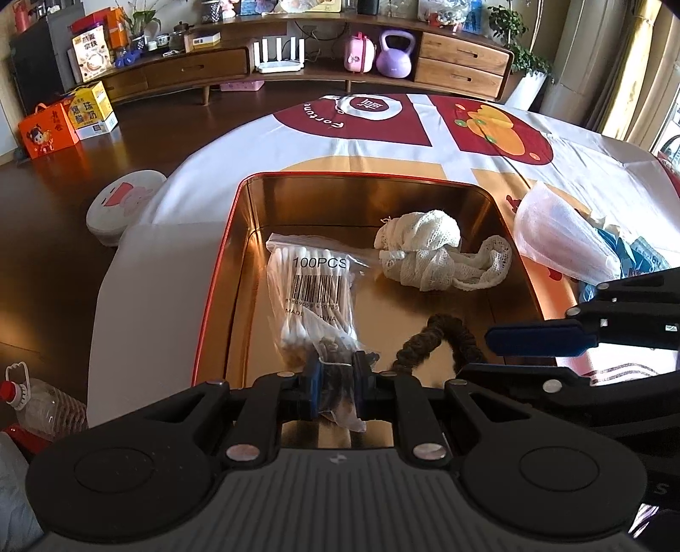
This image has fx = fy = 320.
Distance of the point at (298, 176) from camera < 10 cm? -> no
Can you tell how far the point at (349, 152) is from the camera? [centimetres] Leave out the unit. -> 34.0
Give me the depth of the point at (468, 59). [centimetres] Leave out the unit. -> 122.4
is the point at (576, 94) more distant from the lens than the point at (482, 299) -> yes
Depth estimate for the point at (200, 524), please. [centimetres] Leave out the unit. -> 3.6
